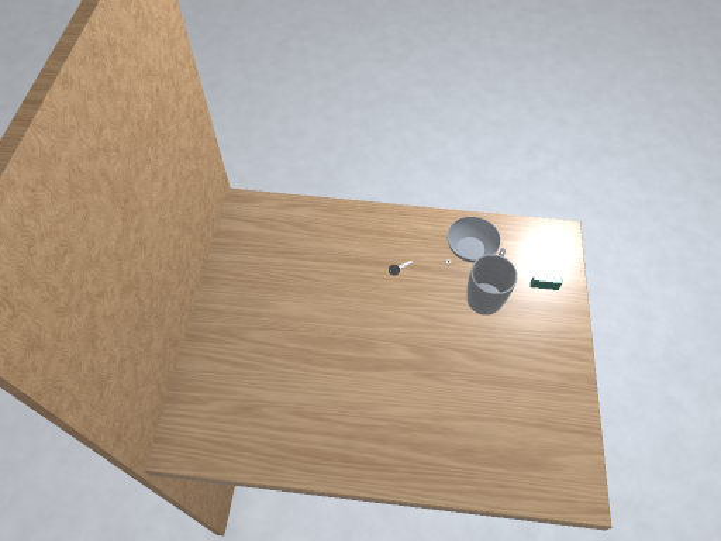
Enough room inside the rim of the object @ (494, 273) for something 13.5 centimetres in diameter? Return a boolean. False
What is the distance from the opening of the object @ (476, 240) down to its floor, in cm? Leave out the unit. 3.8
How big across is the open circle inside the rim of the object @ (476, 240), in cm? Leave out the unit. 10.2
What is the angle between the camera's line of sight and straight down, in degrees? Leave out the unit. 31
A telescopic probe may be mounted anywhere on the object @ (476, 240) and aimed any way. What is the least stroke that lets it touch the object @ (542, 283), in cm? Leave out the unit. 8.3
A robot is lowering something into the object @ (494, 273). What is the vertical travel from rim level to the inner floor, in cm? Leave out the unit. 9.0
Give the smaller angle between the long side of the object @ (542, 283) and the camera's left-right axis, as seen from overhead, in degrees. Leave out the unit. 6
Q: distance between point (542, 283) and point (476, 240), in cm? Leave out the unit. 15.9
